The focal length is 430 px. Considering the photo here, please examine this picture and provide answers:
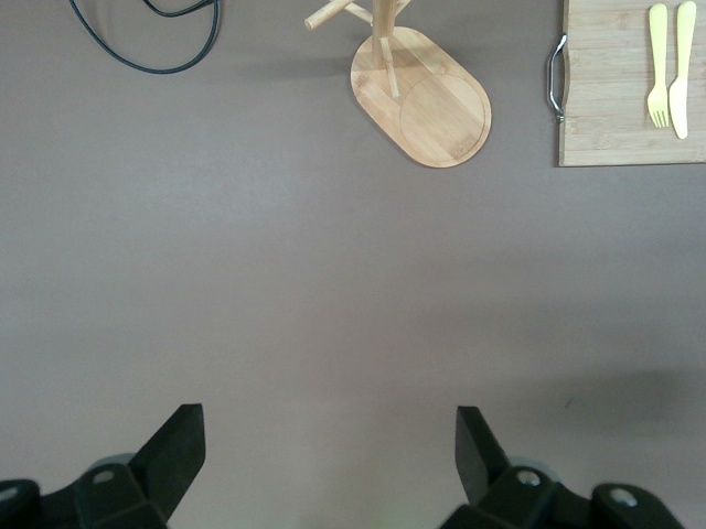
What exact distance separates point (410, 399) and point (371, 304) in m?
0.163

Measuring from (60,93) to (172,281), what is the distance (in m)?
0.319

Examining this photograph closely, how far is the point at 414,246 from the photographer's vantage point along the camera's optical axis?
2.082ft

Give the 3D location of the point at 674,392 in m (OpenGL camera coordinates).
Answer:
(0.488, -0.190, -0.651)

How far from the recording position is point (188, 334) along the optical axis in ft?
2.173

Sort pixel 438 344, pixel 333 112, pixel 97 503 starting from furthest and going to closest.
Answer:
pixel 438 344 > pixel 333 112 > pixel 97 503

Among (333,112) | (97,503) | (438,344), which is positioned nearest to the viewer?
(97,503)

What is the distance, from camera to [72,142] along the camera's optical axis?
630 millimetres

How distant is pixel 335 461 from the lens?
68.2 cm

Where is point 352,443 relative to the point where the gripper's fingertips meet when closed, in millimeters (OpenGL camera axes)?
(4, -215, -513)

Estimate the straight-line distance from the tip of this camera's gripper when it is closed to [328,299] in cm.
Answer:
48.6

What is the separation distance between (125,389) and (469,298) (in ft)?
1.836

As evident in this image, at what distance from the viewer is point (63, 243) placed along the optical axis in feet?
2.132

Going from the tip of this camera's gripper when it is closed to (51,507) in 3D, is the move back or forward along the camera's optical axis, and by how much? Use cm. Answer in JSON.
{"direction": "back", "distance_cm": 6.3}

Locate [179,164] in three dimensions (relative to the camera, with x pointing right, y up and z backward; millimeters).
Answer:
(-262, 155, -630)

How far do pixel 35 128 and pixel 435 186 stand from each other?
1.959 ft

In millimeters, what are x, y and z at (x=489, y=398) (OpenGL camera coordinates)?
(206, -200, -661)

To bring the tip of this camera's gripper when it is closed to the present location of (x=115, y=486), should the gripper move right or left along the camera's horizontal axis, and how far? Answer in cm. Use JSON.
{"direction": "left", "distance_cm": 4.7}

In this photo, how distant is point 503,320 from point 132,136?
0.616 metres

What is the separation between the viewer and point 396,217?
0.630m

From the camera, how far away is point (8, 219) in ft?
2.124

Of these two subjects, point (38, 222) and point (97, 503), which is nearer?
point (97, 503)

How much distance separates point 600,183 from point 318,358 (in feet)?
1.611

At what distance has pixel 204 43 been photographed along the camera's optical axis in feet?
1.990

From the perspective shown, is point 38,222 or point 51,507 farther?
point 38,222

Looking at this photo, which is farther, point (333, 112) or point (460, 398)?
point (460, 398)

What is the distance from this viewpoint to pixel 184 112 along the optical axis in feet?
2.034
